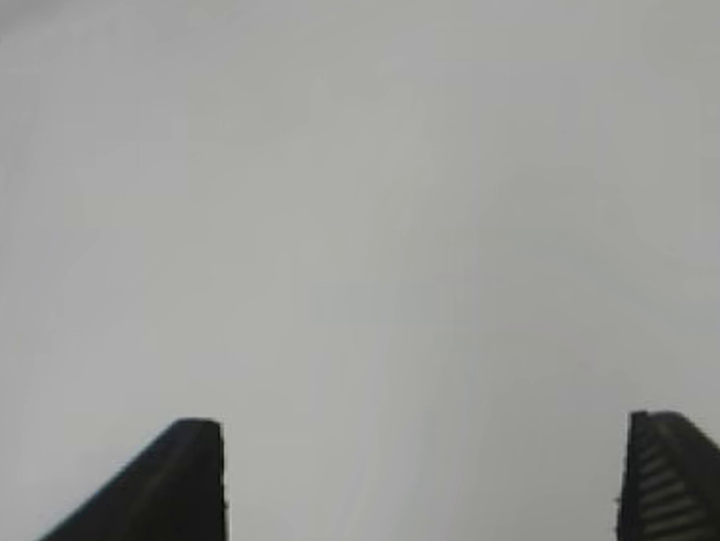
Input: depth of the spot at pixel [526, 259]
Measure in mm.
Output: approximately 380 millimeters
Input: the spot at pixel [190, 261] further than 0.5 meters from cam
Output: no
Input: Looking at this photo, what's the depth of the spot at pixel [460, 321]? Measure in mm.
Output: approximately 364 millimeters
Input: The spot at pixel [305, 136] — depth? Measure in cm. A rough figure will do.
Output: approximately 42 centimeters
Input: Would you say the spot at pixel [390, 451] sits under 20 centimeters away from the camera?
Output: no
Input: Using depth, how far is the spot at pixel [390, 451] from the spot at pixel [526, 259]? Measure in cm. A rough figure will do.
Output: approximately 10 centimeters
